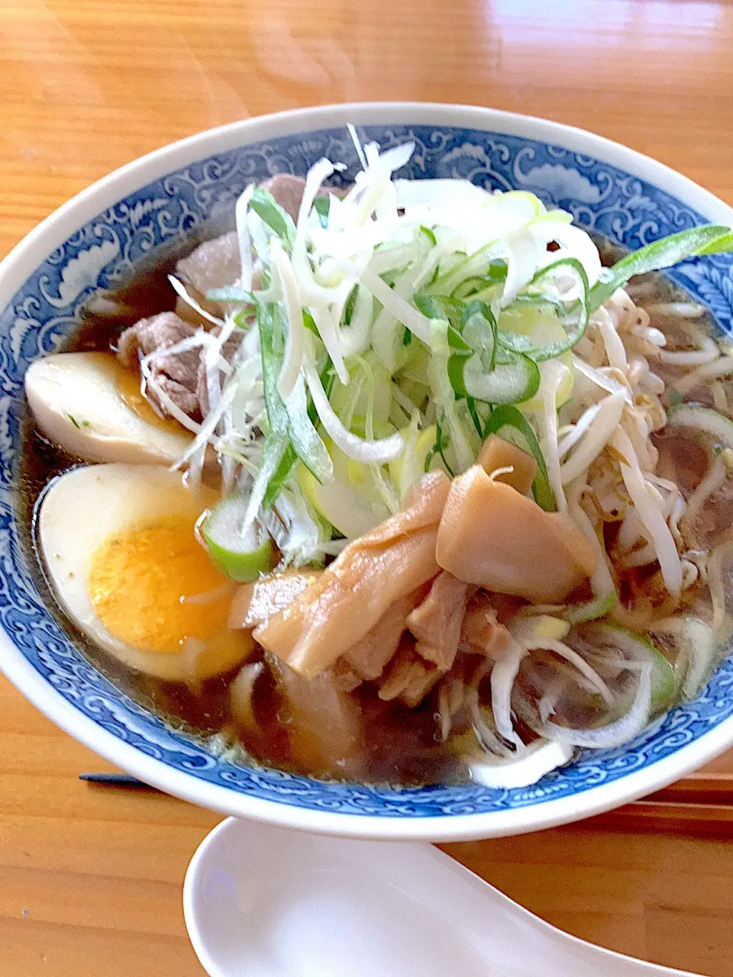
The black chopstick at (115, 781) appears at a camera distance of twenty-five centimetres.
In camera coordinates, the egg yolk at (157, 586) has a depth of twenty-five centimetres.
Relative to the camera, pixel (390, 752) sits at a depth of twenty-four centimetres.
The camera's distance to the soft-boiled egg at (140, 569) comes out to twenty-five centimetres.
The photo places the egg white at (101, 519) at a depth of twenty-six centimetres.
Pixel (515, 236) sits twenty-five centimetres from the camera.
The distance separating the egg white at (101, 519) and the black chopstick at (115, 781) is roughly six centimetres.
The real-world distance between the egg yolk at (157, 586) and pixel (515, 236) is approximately eleven centimetres.
